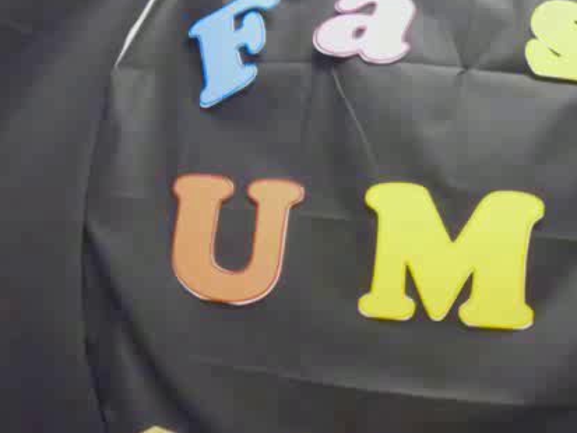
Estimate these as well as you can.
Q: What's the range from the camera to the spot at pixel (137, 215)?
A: It's about 113.8 cm away.
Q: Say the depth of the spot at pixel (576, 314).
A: Roughly 70.4 cm.
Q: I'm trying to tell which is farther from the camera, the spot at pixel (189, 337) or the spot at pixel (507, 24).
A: The spot at pixel (189, 337) is more distant.
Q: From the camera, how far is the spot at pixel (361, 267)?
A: Somewhere near 90.3 cm.
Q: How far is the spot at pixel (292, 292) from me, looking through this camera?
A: Approximately 96.0 cm.
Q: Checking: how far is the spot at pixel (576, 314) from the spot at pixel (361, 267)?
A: Around 44.5 cm, point to point.
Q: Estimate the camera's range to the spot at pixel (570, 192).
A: That's 74.6 cm.
